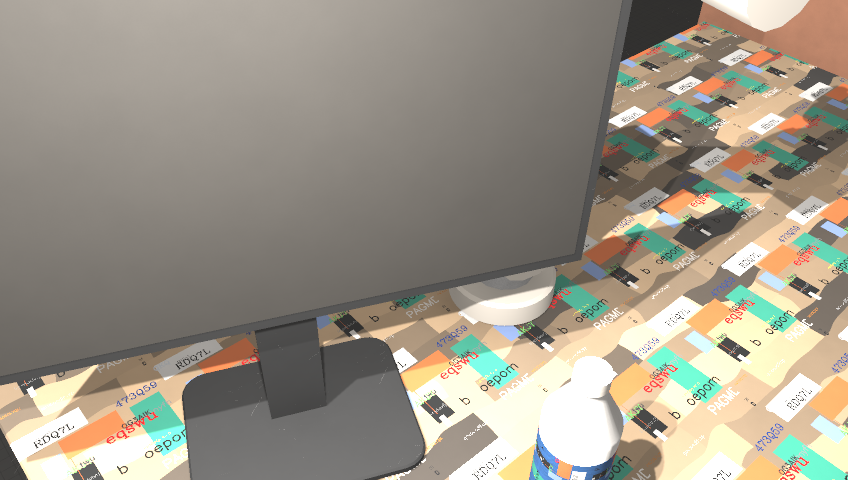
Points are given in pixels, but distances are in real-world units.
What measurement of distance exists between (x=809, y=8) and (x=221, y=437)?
1168 millimetres

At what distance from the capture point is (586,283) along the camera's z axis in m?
0.936

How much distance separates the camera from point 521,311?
2.842 ft

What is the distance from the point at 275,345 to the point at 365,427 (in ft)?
0.431

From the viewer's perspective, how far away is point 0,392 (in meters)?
0.804

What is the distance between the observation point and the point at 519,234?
697 mm

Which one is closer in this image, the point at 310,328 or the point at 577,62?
the point at 577,62

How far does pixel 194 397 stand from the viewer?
0.790 metres

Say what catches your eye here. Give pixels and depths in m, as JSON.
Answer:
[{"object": "bottle", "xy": [579, 427], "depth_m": 0.601}]

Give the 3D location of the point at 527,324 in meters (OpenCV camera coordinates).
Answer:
(0.117, 0.096, 0.885)

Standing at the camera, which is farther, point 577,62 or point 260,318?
point 260,318

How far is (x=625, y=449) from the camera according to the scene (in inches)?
30.00

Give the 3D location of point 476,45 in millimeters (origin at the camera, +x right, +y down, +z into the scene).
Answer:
(38, -139, 558)

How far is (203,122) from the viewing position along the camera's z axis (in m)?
0.531

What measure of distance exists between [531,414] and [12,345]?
0.476 meters

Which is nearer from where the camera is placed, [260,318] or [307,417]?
[260,318]

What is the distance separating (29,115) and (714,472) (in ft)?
2.150

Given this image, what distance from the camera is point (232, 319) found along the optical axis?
656mm
